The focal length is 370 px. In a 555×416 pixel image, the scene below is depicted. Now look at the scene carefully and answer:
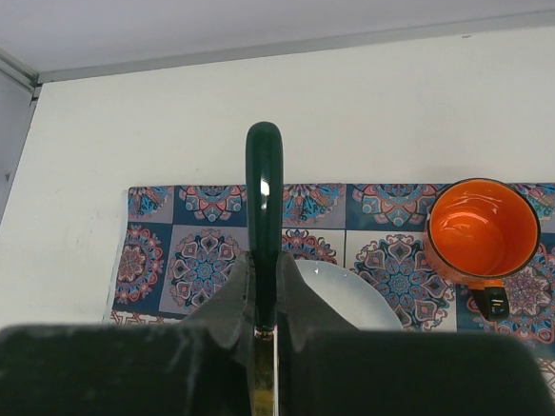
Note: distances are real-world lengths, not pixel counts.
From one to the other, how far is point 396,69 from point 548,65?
0.545 ft

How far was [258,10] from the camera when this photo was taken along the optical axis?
0.502 metres

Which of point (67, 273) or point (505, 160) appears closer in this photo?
point (505, 160)

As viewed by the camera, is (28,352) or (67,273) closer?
(28,352)

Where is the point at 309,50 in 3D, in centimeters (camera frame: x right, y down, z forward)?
(4.6, -22.2, 52.8)

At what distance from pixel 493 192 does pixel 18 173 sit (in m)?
0.700

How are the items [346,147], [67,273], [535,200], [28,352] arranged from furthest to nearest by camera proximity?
1. [67,273]
2. [346,147]
3. [535,200]
4. [28,352]

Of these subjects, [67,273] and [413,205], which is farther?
[67,273]

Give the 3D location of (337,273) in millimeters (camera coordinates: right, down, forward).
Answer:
(62, 68, 381)

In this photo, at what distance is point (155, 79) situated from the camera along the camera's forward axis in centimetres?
59.6

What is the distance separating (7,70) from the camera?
668mm

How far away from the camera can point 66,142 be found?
61.0cm

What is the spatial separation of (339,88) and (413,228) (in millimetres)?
211

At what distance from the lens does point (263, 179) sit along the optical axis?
13.8cm

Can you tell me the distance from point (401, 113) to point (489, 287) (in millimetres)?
236

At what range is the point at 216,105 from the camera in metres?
0.544

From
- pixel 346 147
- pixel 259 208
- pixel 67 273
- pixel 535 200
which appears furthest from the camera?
pixel 67 273

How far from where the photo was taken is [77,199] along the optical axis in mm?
565

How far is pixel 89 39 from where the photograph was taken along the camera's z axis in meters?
0.591

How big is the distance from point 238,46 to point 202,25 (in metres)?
0.060

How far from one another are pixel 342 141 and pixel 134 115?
0.334m

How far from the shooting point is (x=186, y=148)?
534 mm

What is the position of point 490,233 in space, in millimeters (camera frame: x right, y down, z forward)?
(220, 27, 382)
